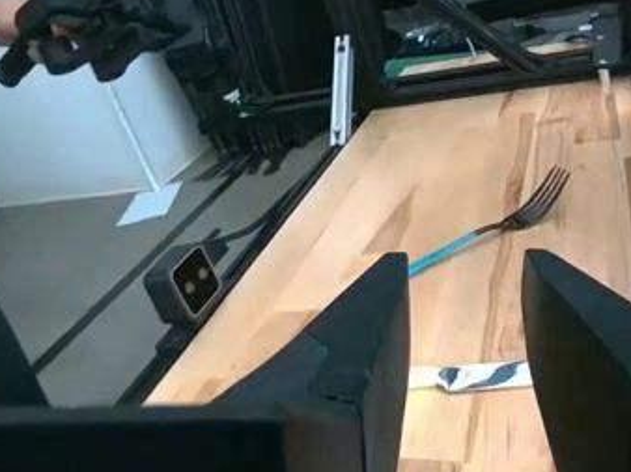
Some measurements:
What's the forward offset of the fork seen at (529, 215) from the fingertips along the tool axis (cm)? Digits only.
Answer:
35.4
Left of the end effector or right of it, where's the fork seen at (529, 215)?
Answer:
right
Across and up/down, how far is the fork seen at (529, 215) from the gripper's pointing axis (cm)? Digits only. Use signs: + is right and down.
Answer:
[9.0, 15.2]
